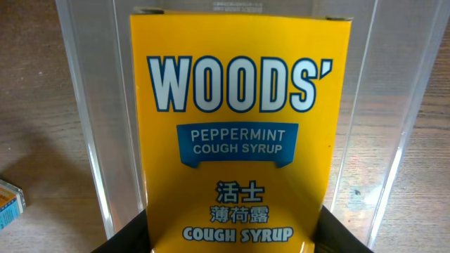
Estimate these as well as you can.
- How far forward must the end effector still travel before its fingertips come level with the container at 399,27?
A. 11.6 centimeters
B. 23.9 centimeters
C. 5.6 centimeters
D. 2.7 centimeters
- A
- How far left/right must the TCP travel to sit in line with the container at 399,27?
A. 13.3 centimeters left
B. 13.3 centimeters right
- B
